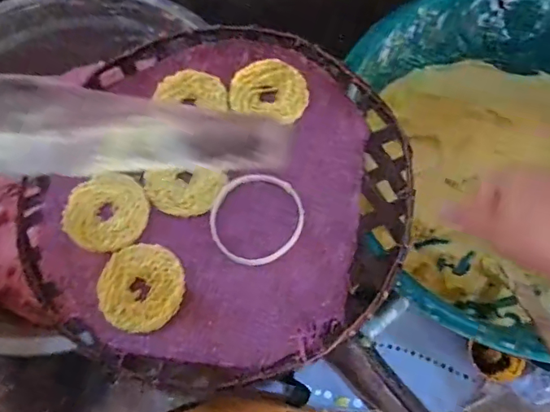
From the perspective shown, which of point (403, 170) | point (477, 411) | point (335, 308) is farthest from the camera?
point (477, 411)

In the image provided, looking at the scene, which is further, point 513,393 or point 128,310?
point 513,393

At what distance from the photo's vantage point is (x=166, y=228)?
1.581 ft

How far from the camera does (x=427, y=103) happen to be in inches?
25.67

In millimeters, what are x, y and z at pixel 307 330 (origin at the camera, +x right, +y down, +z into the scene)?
(28, 108, 424)

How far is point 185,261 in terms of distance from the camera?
1.512 ft

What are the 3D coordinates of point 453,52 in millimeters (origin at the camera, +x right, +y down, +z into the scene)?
(243, -209, 661)

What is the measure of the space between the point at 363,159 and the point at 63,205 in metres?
0.30

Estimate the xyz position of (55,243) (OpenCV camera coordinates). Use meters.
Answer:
(-0.213, 0.036, 0.479)

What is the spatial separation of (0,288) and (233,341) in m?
0.31

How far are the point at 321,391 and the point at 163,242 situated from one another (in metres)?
0.27

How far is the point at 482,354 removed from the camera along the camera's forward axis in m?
0.58

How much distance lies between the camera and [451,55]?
26.14 inches

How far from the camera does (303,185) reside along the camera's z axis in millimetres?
477

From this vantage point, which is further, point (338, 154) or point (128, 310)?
point (338, 154)

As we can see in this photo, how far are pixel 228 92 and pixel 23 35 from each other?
0.29m

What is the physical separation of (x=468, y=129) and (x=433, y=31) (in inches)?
5.31

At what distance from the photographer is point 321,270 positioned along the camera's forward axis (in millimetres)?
448

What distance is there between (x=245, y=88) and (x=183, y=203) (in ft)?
0.46

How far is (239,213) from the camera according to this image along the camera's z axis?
18.56 inches

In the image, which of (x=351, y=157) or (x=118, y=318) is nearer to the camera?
(x=118, y=318)

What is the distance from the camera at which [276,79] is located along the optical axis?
521 millimetres

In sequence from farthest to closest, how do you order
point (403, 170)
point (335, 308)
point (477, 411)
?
point (477, 411), point (403, 170), point (335, 308)
